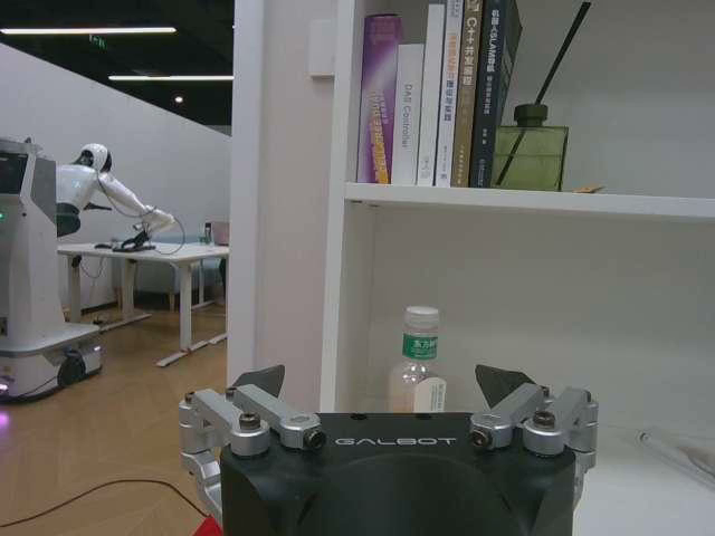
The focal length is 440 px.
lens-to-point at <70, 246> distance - 10.6 ft
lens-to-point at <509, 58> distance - 2.0 ft
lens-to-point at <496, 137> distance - 1.8 ft
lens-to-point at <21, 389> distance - 7.3 ft
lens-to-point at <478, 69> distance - 1.6 ft
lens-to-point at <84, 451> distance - 6.2 ft
